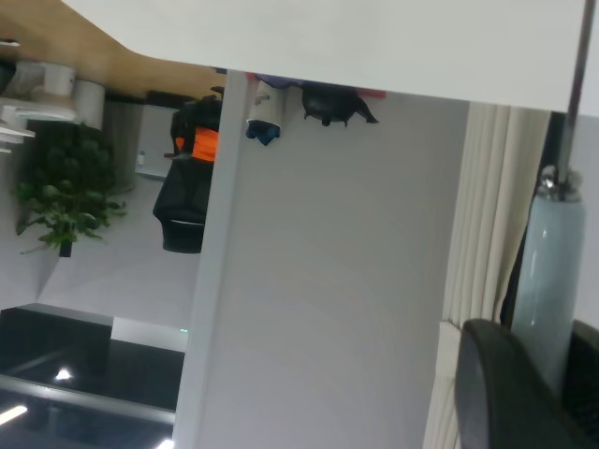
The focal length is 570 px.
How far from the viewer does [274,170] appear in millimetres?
1313

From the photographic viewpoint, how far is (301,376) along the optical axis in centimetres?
132.7

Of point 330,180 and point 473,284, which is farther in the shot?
point 330,180

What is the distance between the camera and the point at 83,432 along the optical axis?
4377 millimetres

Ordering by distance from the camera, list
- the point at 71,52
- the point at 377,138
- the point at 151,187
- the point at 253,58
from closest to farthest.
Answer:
the point at 253,58
the point at 377,138
the point at 71,52
the point at 151,187

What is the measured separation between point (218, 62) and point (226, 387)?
940mm

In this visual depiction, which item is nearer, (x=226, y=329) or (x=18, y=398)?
(x=226, y=329)

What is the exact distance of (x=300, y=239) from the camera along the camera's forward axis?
131.1 cm

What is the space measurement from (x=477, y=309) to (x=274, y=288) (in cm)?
48.4

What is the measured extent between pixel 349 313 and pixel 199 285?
1.171 ft

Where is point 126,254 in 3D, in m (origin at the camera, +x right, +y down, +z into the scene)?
(-1.389, 0.182, 4.474)

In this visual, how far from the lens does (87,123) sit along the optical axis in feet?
12.90

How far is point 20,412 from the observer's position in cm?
438.3

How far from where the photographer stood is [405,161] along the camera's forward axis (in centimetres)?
127.0

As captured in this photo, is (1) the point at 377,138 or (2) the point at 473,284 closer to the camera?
(2) the point at 473,284

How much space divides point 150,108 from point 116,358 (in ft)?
6.51

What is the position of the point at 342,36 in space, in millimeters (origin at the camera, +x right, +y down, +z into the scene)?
(30, -161, 473)

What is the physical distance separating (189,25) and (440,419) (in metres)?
0.94

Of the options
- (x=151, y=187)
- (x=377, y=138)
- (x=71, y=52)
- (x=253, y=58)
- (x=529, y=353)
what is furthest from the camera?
(x=151, y=187)

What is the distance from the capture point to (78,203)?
170.97 inches

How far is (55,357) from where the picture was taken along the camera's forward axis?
4.67m

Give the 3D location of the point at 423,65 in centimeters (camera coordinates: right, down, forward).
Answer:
(10.4, -14.6, 50.7)

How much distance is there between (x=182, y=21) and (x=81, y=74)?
3574 mm
